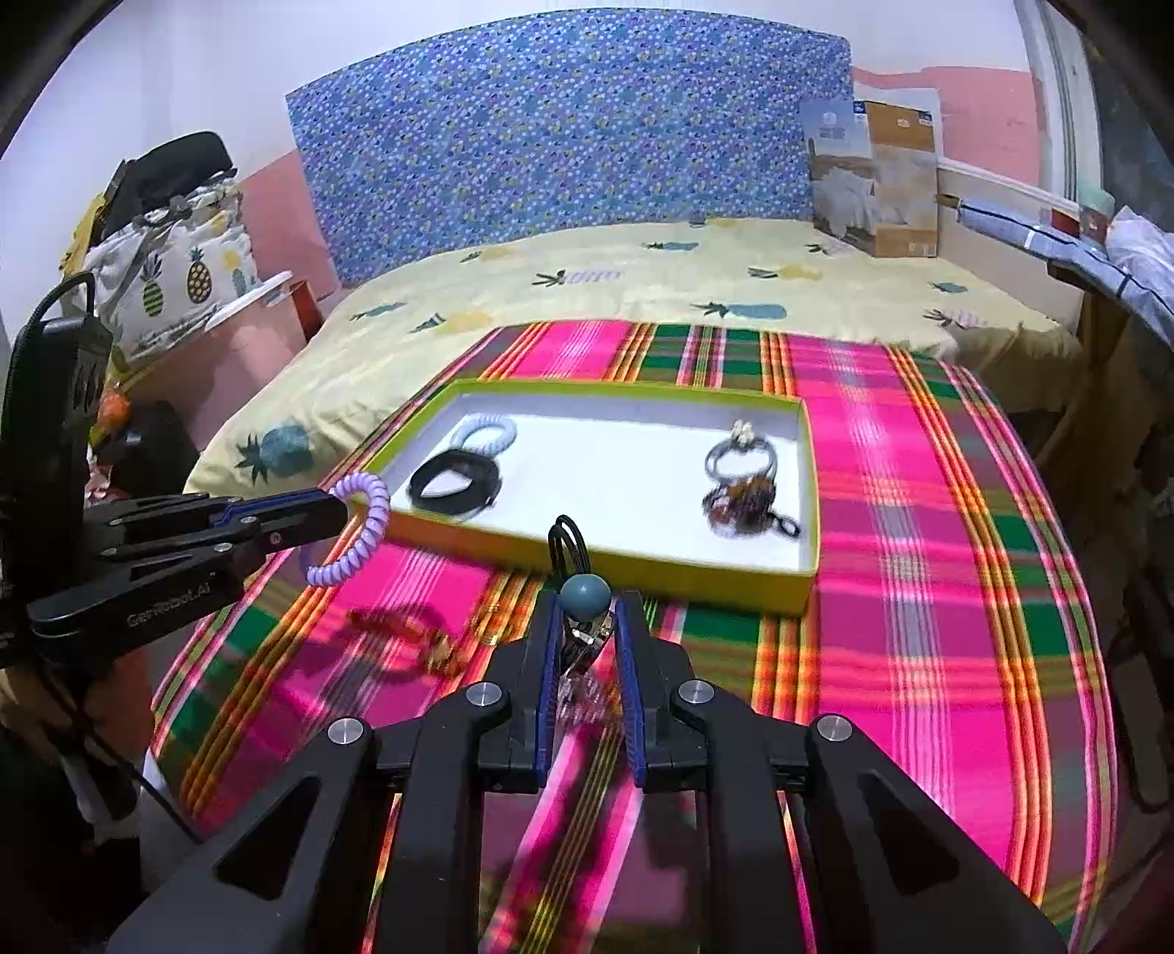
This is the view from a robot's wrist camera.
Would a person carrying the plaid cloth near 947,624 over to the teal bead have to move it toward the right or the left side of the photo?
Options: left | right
left
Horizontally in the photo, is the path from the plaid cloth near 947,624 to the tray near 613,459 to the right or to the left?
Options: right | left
left
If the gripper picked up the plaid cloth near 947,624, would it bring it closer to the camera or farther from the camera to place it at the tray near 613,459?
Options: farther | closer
farther
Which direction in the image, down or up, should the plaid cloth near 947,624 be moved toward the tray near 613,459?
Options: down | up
up
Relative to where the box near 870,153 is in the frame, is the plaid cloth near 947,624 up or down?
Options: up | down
down
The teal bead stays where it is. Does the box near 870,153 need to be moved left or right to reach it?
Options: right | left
left
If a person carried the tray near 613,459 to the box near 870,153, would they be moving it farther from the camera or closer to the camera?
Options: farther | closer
farther
